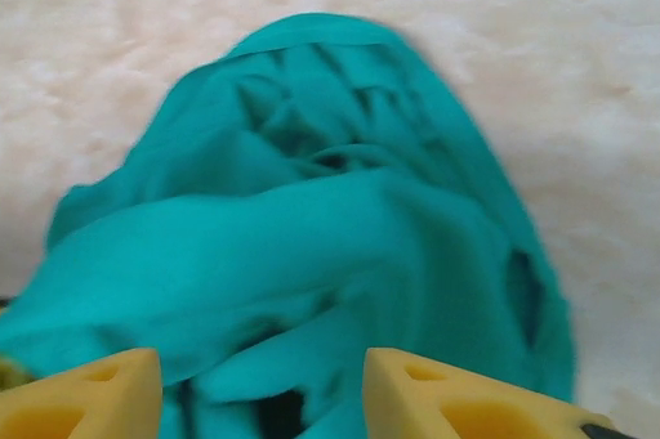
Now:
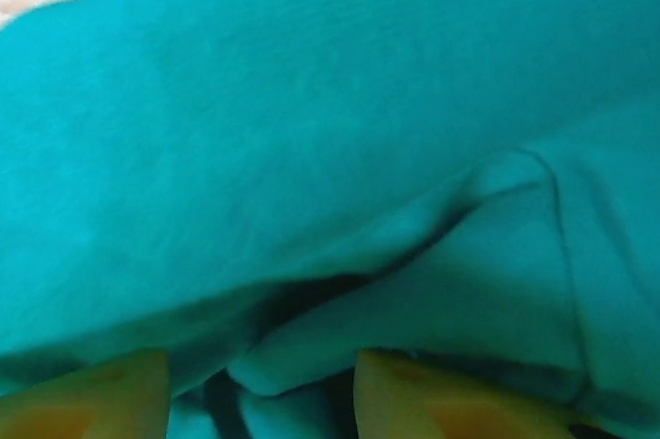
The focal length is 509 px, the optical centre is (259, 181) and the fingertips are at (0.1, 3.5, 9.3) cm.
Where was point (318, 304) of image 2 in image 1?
[259, 341]
